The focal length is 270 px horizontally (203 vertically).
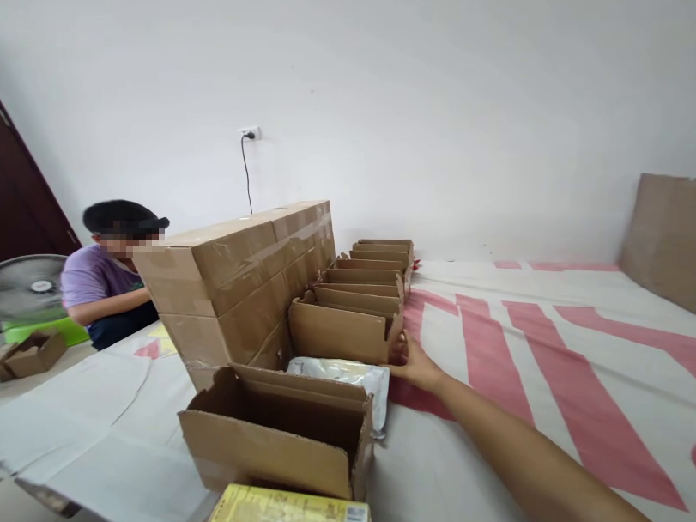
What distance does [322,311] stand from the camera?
53.1 cm

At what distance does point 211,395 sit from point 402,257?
0.711 m

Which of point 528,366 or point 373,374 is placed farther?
point 528,366

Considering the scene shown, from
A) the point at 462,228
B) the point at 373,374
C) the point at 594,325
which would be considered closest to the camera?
the point at 373,374

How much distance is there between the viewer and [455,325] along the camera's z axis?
776 mm

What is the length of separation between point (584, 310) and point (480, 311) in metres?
0.280

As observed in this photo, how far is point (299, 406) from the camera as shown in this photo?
16.41 inches

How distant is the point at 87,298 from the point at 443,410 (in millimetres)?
1108

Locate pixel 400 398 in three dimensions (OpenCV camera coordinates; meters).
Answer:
(0.097, 0.340, 0.535)

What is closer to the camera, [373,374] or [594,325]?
[373,374]

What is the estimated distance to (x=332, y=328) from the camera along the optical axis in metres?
0.530

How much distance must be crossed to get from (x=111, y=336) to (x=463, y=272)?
1.267 meters

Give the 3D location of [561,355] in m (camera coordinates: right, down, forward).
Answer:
(0.452, 0.264, 0.627)

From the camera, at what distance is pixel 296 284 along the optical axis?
643 mm

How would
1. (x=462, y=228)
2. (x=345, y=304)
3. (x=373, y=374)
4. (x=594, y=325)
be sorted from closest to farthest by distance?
(x=373, y=374), (x=345, y=304), (x=594, y=325), (x=462, y=228)

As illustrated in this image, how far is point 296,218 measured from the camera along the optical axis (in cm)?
61.7

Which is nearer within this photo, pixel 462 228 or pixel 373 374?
pixel 373 374

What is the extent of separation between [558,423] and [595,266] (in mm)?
980

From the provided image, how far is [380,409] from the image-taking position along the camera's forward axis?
464mm

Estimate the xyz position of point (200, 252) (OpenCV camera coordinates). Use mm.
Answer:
(-198, -14, 343)

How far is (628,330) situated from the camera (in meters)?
0.720

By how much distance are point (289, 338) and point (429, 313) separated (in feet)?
1.394

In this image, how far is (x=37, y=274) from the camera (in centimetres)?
154.8
